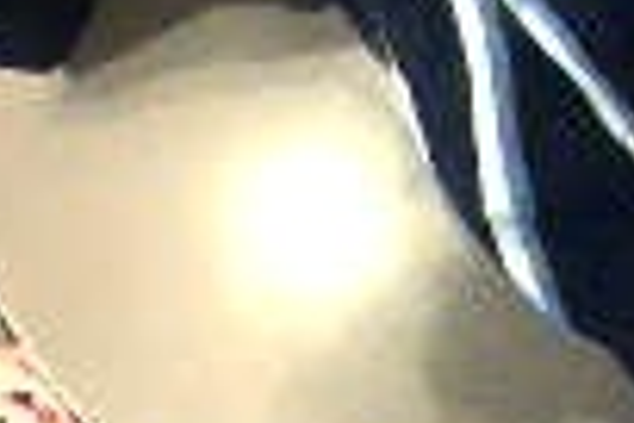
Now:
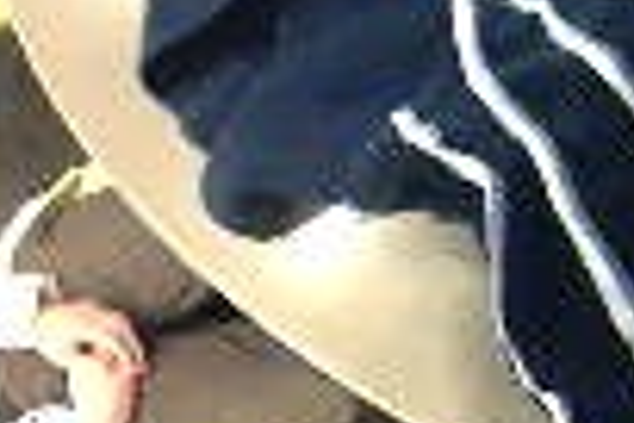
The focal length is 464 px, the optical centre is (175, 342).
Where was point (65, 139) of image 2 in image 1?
hidden
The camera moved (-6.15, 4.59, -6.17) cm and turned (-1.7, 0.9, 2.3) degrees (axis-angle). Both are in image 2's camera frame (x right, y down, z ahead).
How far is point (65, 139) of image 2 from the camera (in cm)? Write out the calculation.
In image 1: hidden, so can't triangulate
Estimated depth: about 131.5 cm
